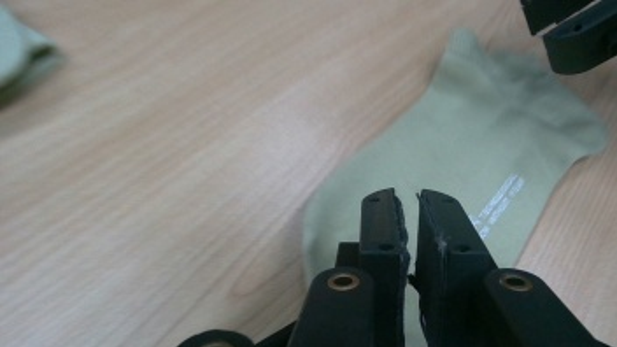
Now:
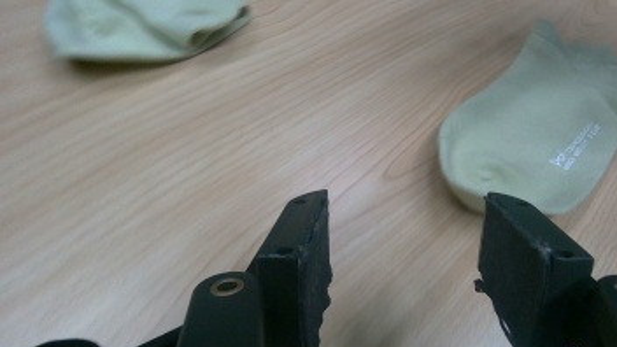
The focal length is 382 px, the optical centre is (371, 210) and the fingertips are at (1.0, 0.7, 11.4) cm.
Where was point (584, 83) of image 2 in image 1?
[514, 111]
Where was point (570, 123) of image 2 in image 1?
[490, 172]
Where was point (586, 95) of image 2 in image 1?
[512, 131]
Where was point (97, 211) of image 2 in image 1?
out of view
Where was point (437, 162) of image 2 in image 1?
[301, 261]
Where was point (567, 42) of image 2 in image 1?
[494, 56]
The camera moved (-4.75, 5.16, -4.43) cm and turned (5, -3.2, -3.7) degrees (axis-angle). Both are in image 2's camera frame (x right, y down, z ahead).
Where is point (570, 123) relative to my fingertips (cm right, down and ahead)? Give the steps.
In image 1: (490, 172)
Lens distortion: small
Corrected for the turn = (490, 172) rotated by (-5, 3.2, 3.7) degrees = (514, 214)
Disparity in y = 214 − 123 = 91 px
Pixels from centre = 214 − 210 = 4 px
Depth = (focal length × move down − pixels from centre × move ahead) ÷ disparity = (382 × 5.16 − 4 × (-4.43)) ÷ 91 = (1971.12 − (-17.72)) ÷ 91 = 1988.84 ÷ 91 = 21.9 cm
Right of the camera = (x − centre x) × depth ÷ focal length = (570 − 371) × 21.9 ÷ 382 = 11.4 cm
Down from the camera = (y − centre y) × depth ÷ focal length = (123 − 210) × 21.9 ÷ 382 = -5.0 cm
From the fingertips = (right, down, depth) − fingertips = (11.4, -5.0, 21.9) − (1.0, 0.7, 11.4) = (10.4, -5.7, 10.5) cm
Between the fingers? no
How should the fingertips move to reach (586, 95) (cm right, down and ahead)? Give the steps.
In image 1: (512, 131)
Lens distortion: small
Corrected for the turn = (512, 131) rotated by (-5, 3.2, 3.7) degrees = (539, 174)
Disparity in y = 174 − 95 = 79 px
Pixels from centre = 174 − 210 = -36 px
Depth = (focal length × move down − pixels from centre × move ahead) ÷ disparity = (382 × 5.16 − (-36) × (-4.43)) ÷ 79 = (1971.12 − 159.48) ÷ 79 = 1811.64 ÷ 79 = 22.9 cm
Right of the camera ≈ 13.0 cm
Down from the camera ≈ -7.0 cm
From the fingertips = (right, down, depth) − fingertips = (13.0, -7.0, 22.9) − (1.0, 0.7, 11.4) = (12.0, -7.7, 11.5) cm
Between the fingers? no
